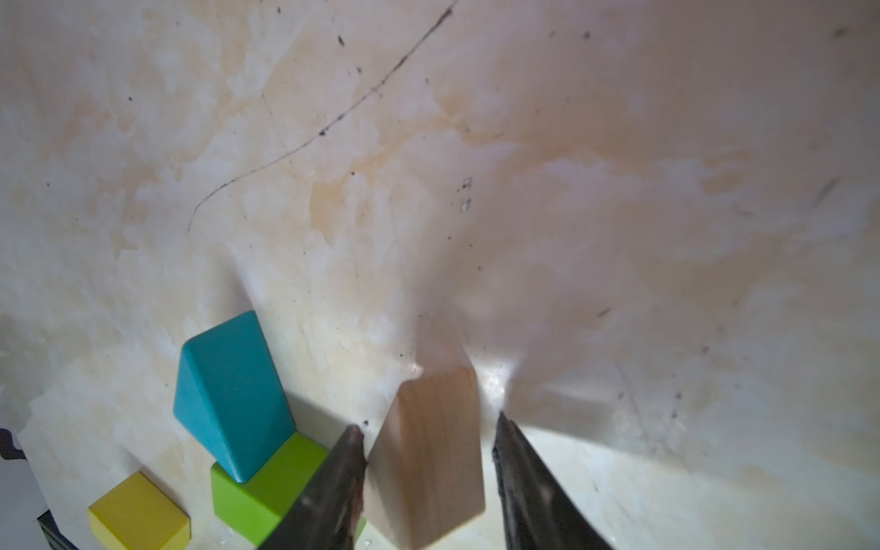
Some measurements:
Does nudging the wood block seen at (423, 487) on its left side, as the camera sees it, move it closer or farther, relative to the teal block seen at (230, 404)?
farther
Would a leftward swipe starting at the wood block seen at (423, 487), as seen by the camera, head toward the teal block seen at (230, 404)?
yes
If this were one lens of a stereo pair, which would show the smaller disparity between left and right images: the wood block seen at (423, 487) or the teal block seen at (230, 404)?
the teal block
